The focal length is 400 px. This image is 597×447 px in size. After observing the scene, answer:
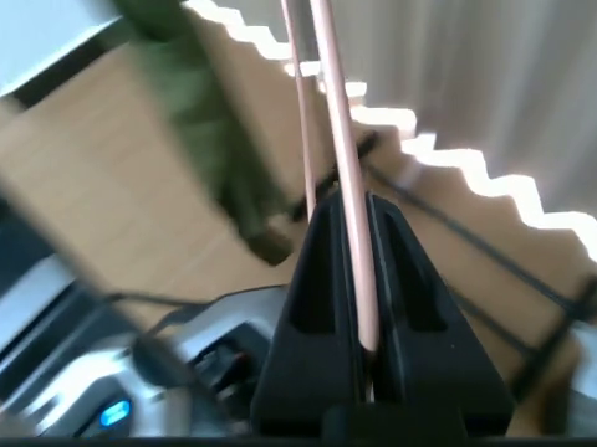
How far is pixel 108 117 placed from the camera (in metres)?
1.467

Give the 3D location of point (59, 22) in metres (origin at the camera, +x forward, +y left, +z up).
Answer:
(1.496, 0.857, 0.723)

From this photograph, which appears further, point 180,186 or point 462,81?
point 180,186

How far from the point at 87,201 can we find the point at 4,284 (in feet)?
3.199

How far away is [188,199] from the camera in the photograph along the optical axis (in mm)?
1260

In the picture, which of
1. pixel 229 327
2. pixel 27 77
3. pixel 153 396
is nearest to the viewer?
pixel 153 396

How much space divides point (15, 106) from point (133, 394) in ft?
5.379

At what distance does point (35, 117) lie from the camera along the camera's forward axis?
1552mm

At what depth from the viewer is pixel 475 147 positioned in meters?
1.077

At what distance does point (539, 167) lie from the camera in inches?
38.63

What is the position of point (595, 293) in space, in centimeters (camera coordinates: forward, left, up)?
(90.1, -70.1, -16.6)

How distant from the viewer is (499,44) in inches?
30.98

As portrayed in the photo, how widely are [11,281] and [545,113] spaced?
0.967m

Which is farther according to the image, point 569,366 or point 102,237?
point 102,237

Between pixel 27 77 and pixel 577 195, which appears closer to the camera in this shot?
pixel 577 195

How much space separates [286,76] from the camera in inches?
55.03

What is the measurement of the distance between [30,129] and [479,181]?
5.126 feet

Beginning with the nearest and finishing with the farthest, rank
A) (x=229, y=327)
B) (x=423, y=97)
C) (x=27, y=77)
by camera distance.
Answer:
1. (x=229, y=327)
2. (x=423, y=97)
3. (x=27, y=77)

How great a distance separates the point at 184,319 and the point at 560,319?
85.1cm

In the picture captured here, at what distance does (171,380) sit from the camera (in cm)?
38.8

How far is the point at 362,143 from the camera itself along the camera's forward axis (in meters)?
1.237

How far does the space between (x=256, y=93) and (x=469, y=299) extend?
3.088 feet

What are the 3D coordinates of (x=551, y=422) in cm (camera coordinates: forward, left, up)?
(78.9, -52.1, -41.1)
